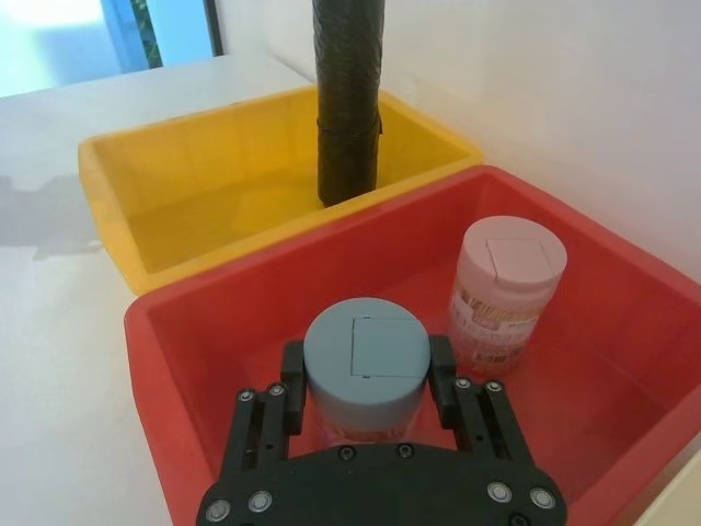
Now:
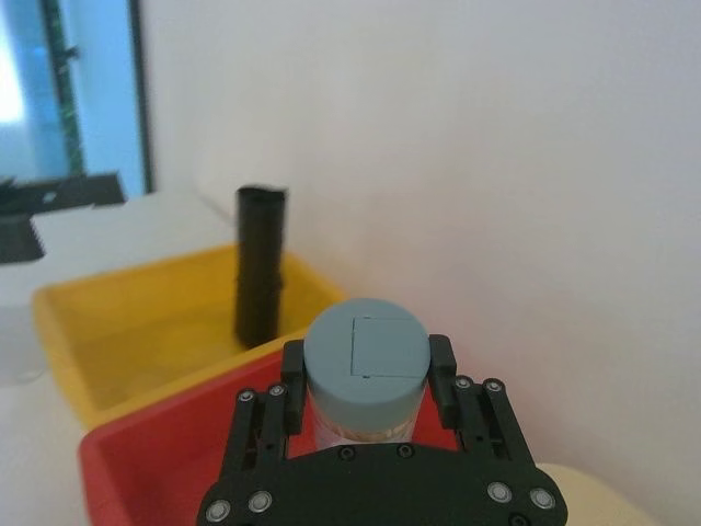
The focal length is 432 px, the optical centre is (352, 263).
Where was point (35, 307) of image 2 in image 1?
[81, 158]
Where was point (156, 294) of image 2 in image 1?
[224, 150]
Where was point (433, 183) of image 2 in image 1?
out of view
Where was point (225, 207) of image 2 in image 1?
[302, 62]
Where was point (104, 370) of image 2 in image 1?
[172, 239]
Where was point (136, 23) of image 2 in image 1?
out of view
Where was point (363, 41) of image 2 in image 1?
out of view
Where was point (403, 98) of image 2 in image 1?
out of view
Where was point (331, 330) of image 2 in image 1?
moved
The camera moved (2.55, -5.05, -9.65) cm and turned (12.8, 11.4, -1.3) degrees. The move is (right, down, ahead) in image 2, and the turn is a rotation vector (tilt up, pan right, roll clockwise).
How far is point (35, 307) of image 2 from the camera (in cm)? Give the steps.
Same point in image 1: (81, 158)
Lens distortion: small
Without the rotation = (81, 158) rotated by (-12.8, -11.4, 1.3) degrees = (-44, 240)
Parallax in x = -44 − 35 = -79 px
Pixels from centre = -44 − 352 = -396 px
Depth = (focal length × move right − pixels from centre × move ahead) ÷ parallax = (432 × 2.55 − (-396) × (-9.65)) ÷ (-79) = (1101.6 − 3821.4) ÷ (-79) = -2719.8 ÷ (-79) = 34.4 cm
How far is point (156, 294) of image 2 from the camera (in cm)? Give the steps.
Same point in image 1: (224, 150)
Lens distortion: small
Without the rotation = (224, 150) rotated by (-12.8, -11.4, 1.3) degrees = (131, 240)
Parallax in y = 240 − 294 = -54 px
Pixels from centre = 240 − 263 = -23 px
Depth = (focal length × move down − pixels from centre × move ahead) ÷ parallax = (432 × (-5.05) − (-23) × (-9.65)) ÷ (-54) = (-2181.6 − 221.95) ÷ (-54) = -2403.55 ÷ (-54) = 44.5 cm
